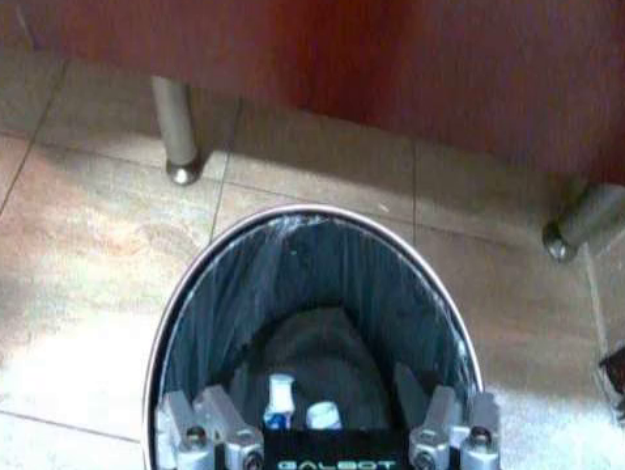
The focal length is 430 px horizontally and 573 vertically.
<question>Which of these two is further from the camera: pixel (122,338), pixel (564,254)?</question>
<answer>Looks like pixel (564,254).</answer>
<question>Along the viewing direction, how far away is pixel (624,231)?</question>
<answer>62.9 cm.</answer>
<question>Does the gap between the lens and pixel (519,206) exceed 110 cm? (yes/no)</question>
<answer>no</answer>
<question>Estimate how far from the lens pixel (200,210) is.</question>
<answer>It's about 65.4 cm away.</answer>
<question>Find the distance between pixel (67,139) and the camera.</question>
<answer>67.6 cm.</answer>
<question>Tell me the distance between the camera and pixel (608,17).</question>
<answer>Somewhere near 38.2 cm.</answer>
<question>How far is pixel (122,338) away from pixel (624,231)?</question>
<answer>Estimated: 72.1 cm.</answer>
